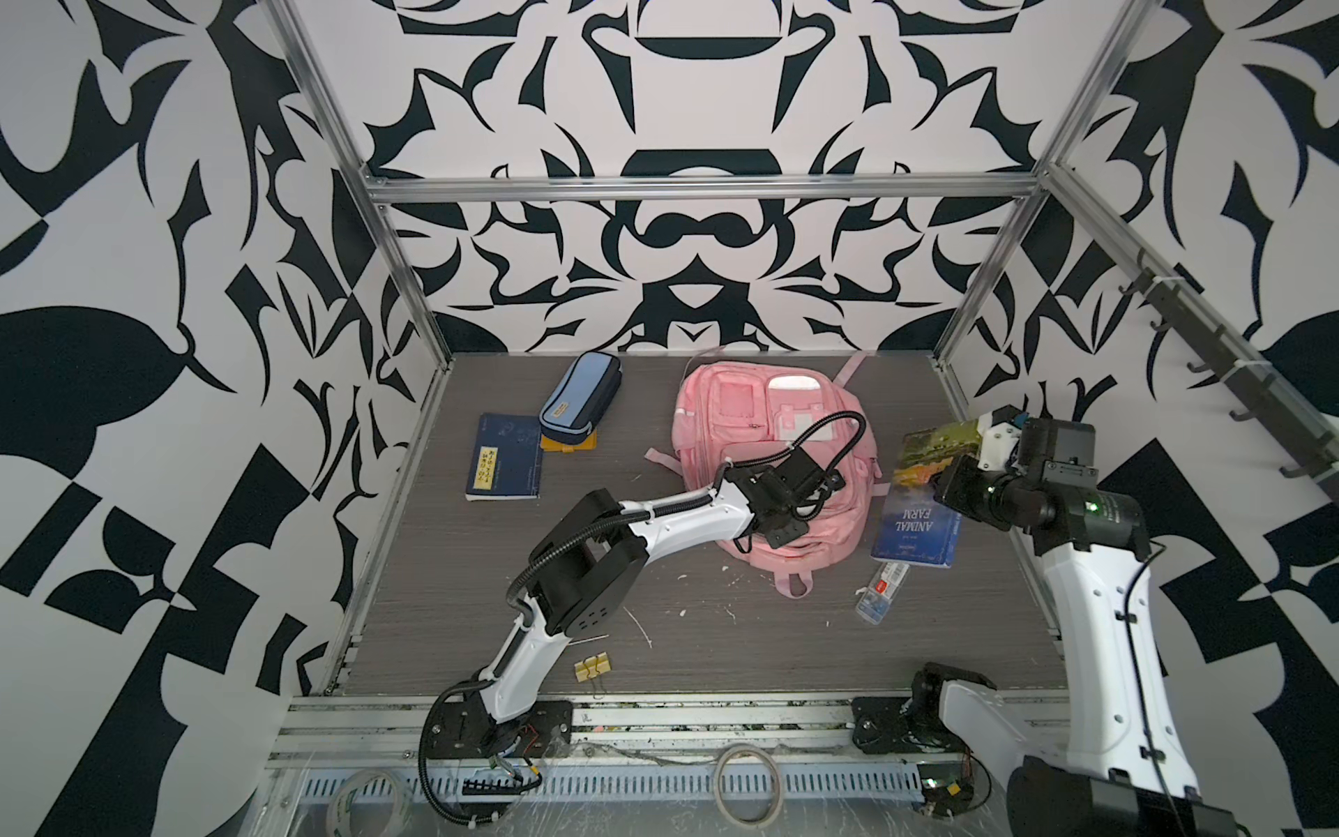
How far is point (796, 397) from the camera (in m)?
1.087
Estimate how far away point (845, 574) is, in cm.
90.2
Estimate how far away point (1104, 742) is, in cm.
38.9
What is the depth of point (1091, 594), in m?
0.440
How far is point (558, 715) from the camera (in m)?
0.760
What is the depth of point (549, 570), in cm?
53.1
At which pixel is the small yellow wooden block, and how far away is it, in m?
(586, 669), 0.788 m
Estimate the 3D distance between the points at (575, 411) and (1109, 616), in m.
0.855
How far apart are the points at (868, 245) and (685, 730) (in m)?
0.941
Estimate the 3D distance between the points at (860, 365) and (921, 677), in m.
0.713
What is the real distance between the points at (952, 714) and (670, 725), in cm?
37.6
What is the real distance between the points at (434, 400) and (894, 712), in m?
1.086
